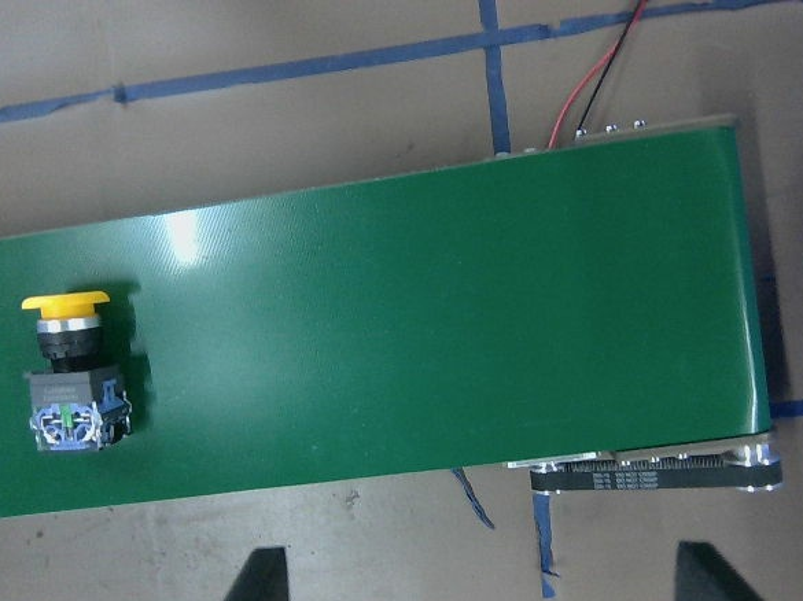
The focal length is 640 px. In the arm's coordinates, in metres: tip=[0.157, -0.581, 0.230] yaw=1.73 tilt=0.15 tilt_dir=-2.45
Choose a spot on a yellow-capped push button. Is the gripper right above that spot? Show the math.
Yellow-capped push button: at (73, 305)
Going straight down, the gripper lands at: (481, 449)
Error right in the picture ≈ -0.207 m
Error up in the picture ≈ 0.079 m
Picture right, in the arm's axes = (cos(yaw), sin(yaw)) = (cos(1.73), sin(1.73)) = (-0.159, 0.987)
Picture up, in the arm's axes = (-sin(yaw), cos(yaw)) = (-0.987, -0.159)
Move = error right × picture right + error up × picture up = -0.207 × (-0.159, 0.987) + 0.079 × (-0.987, -0.159) = (-0.045, -0.217) m
New position = tip + move = (0.157, -0.581) + (-0.045, -0.217) = (0.112, -0.798) m
Length of the move = √((-0.045)² + (-0.217)²) = 0.222 m
Lined up (within 0.02 m)? 0.222 ≥ 0.02, so no
